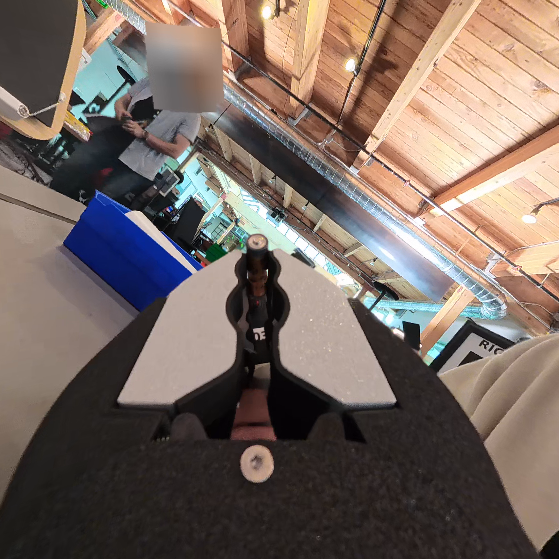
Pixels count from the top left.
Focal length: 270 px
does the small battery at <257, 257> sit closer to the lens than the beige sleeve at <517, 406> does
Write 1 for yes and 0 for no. 1
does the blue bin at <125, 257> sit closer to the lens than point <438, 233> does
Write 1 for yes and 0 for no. 1
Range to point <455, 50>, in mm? 2433
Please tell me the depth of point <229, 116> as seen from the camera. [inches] 179.7
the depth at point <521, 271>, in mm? 3407
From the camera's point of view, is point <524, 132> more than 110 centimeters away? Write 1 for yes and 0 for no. 1
